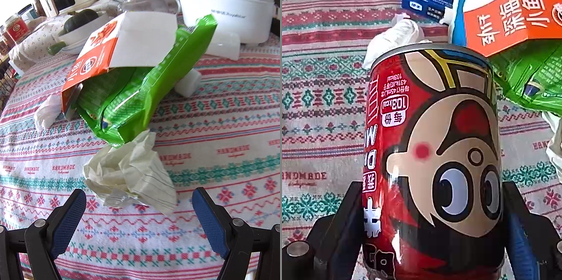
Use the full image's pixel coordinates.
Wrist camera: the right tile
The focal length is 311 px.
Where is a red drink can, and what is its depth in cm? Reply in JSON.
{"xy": [438, 164], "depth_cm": 8.6}
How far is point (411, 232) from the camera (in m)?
0.08
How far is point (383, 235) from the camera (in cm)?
8.3
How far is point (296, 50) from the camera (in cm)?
26.4
